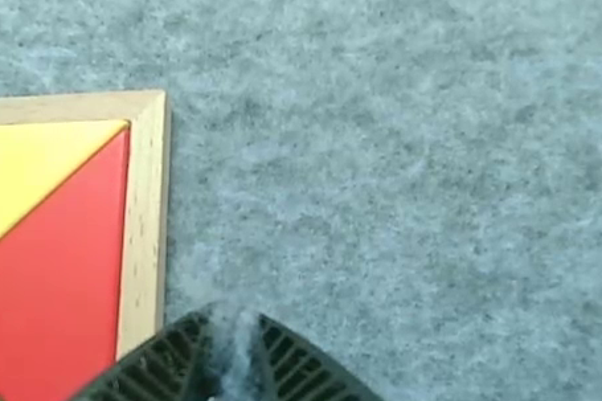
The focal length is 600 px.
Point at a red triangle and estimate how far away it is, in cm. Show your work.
Position in the image: (46, 293)
Opposite edges: (22, 221), (117, 325)
Span in the image = √((117 - 22)² + (325 - 221)²) = 141 px
Real span ≈ 3.8 cm
Distance = focal length · real span / span in the image = 600 · 3.8 / 141 = 16.2 cm
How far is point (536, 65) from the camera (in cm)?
17.8
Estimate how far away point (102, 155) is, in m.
0.163
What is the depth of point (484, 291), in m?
0.156
